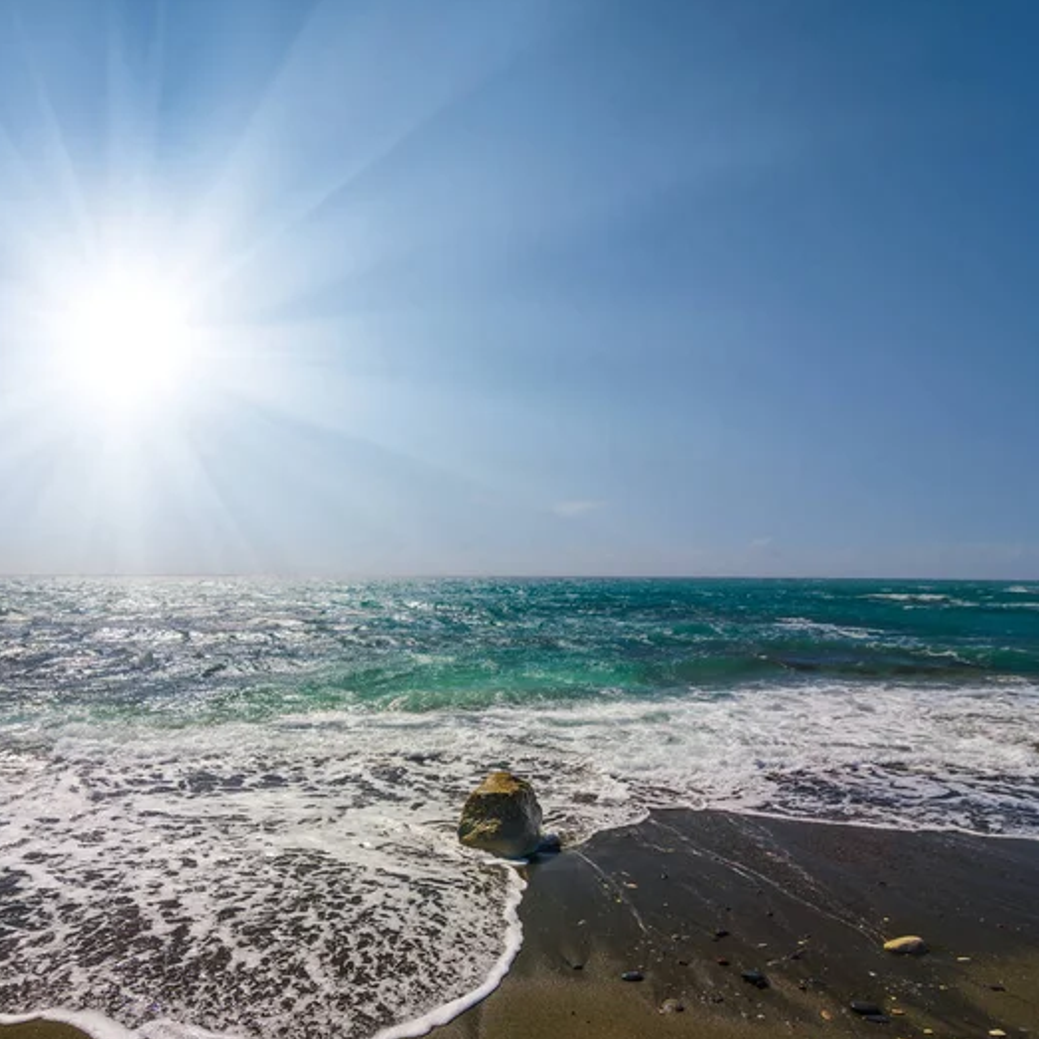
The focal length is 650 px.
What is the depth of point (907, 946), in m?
4.959
